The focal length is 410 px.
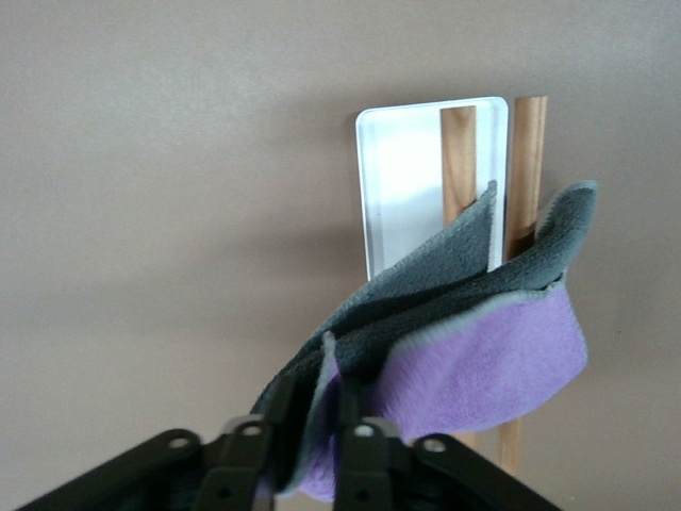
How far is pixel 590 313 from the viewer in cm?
35.2

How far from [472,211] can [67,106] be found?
28.2 cm

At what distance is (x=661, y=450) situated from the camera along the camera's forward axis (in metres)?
0.408

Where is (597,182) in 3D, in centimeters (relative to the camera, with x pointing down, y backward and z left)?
(-5.9, -31.3, -19.4)

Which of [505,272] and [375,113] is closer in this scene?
[505,272]

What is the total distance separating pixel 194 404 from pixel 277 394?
0.882 feet

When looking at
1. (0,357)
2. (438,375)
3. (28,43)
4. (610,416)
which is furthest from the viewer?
(610,416)

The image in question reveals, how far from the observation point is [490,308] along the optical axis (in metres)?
0.164

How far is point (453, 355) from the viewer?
0.162 metres

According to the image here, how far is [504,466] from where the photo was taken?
10.95 inches

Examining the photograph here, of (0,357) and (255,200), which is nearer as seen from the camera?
(255,200)

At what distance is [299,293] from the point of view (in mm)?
338

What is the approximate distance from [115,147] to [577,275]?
0.372 meters

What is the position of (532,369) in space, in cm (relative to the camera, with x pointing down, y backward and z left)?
(5.1, -19.1, -8.8)

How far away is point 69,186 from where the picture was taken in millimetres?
302

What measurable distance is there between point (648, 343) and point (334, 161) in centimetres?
32.1

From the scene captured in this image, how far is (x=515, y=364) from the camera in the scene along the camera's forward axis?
182 mm

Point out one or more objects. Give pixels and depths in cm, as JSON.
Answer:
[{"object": "towel", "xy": [468, 341], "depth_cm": 16.3}, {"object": "rack", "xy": [460, 160], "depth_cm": 17.7}]
